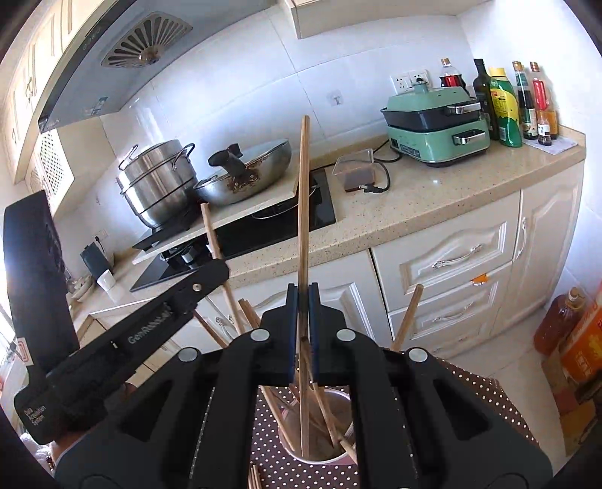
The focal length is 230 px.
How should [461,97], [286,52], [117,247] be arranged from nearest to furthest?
1. [461,97]
2. [286,52]
3. [117,247]

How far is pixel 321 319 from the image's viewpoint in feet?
0.298

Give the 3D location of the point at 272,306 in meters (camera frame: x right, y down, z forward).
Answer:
(-0.072, 0.182, 0.541)

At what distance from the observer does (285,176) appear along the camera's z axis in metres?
0.656

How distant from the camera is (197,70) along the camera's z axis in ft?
2.397

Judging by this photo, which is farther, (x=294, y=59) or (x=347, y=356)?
(x=294, y=59)

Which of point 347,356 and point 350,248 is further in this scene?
point 350,248

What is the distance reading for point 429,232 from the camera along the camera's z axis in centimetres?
41.1

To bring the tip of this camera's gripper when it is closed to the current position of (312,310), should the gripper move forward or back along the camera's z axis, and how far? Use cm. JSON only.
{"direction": "back", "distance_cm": 3.1}

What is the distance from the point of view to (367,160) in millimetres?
615

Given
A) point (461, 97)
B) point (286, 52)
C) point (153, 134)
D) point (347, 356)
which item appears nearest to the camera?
point (347, 356)

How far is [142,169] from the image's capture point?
23.05 inches

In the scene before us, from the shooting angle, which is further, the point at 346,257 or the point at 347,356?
the point at 346,257

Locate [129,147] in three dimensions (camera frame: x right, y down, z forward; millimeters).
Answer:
(-894, -438, 897)

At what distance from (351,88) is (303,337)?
91.3cm

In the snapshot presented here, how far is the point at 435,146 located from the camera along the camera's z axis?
0.463 meters

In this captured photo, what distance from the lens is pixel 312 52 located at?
70.1cm

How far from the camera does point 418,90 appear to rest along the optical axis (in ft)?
1.710

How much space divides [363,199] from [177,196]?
0.573 metres

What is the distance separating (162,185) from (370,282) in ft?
2.177

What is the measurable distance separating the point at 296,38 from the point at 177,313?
3.217 feet

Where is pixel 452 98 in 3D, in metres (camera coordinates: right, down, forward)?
(0.360, -0.320, 0.401)

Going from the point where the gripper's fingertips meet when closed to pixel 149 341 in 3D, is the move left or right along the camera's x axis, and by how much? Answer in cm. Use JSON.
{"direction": "left", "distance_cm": 5.9}

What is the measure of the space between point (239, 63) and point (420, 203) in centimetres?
84.4

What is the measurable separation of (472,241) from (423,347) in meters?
0.419

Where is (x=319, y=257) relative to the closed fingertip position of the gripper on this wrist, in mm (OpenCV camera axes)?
(31, 12, 313)

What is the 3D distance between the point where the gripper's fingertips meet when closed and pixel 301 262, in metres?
0.019
